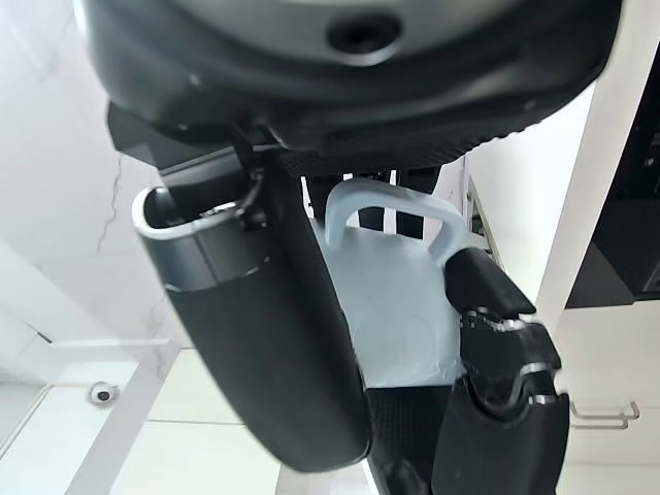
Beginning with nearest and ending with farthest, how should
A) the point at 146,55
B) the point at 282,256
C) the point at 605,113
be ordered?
the point at 146,55 → the point at 282,256 → the point at 605,113

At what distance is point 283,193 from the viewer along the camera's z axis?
2.62 inches

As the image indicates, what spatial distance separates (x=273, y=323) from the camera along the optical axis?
6.8 centimetres

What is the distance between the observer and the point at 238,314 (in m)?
0.066

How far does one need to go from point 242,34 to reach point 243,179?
0.082ft

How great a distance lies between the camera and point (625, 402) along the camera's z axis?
618mm

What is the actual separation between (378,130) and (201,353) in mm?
60

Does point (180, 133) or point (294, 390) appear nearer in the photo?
point (180, 133)

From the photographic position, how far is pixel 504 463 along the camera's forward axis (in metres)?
0.096

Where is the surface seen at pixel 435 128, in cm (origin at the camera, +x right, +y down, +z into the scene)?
(1.8, -2.2, 5.3)

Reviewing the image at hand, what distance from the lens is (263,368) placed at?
0.237ft

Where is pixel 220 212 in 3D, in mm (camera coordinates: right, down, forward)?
(-21, -8, 60)

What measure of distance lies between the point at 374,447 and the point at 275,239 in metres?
0.113

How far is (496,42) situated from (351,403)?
0.087 meters

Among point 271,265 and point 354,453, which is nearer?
point 271,265

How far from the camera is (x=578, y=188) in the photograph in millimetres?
299

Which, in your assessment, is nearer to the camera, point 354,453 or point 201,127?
point 201,127

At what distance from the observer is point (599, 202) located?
0.997ft

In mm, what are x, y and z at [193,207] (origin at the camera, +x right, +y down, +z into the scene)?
(-28, -10, 65)

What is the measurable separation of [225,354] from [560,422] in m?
0.095

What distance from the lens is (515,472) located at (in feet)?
0.305

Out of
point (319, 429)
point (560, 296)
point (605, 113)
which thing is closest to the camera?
point (319, 429)

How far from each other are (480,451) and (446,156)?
0.315 feet
